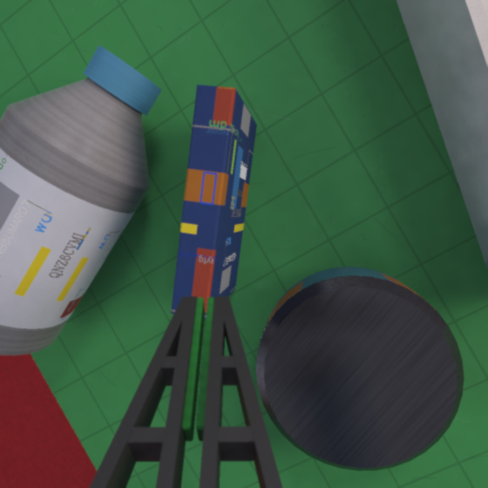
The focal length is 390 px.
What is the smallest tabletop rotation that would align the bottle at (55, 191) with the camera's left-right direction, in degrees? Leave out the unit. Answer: 56
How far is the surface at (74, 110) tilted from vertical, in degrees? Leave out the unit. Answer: 53
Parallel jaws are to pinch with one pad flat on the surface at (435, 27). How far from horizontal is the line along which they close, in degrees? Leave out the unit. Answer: 0
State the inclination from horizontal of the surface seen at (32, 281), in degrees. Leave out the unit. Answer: 46
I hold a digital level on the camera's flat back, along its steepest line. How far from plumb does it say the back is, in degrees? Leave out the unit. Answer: 79
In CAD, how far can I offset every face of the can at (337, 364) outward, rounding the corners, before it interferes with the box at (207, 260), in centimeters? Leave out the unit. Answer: 2
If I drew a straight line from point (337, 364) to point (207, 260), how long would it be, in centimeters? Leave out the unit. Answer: 7
